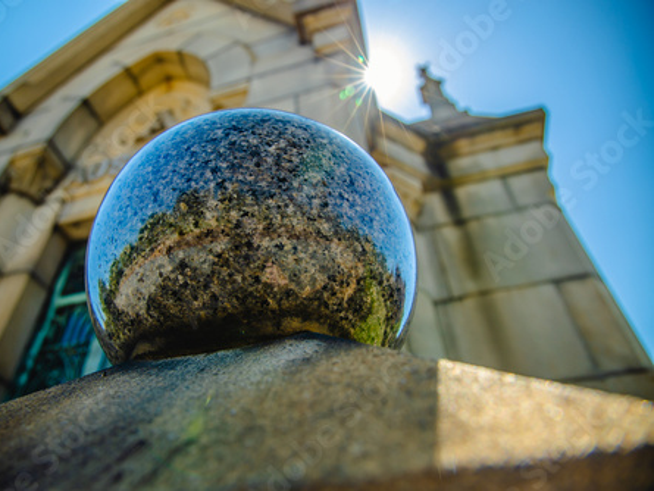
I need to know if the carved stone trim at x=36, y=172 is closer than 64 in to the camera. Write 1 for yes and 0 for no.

0

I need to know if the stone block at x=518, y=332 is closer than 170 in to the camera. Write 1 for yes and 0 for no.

1

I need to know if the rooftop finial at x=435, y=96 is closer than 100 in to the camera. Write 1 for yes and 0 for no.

0

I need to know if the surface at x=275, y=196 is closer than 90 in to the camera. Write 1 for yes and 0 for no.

1

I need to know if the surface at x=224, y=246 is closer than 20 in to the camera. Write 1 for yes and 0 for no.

0

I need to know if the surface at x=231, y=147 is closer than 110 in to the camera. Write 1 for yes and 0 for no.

1

